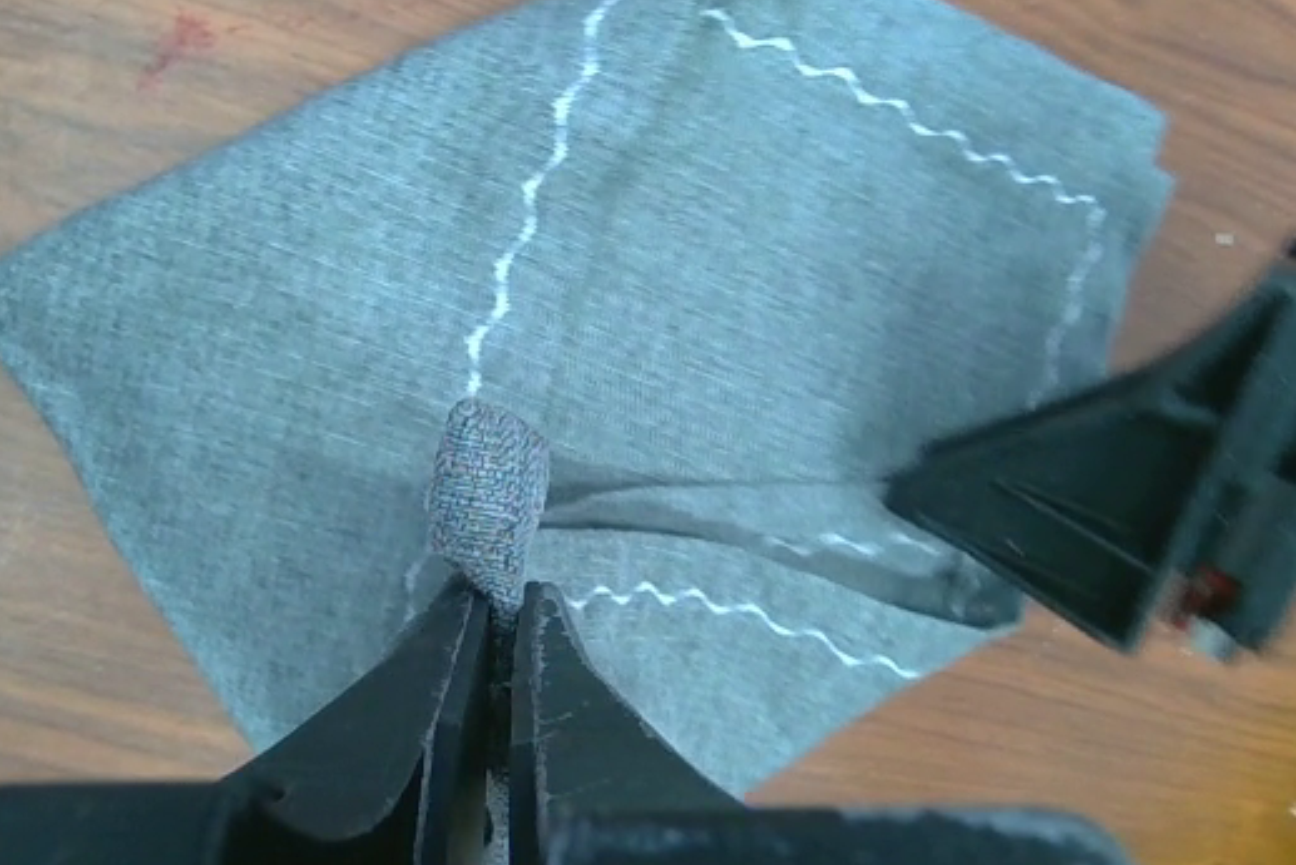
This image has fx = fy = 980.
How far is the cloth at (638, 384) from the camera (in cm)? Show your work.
True span ~ 24.1 cm
Endpoints: (467, 28), (811, 742)
Span in the image = sqrt((811 - 467)**2 + (742 - 28)**2) = 793 px
Distance = focal length * true span / span in the image = 980 * 24.1 / 793 = 29.8 cm
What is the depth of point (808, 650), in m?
0.315
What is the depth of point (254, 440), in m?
0.255
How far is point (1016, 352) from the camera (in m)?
0.328
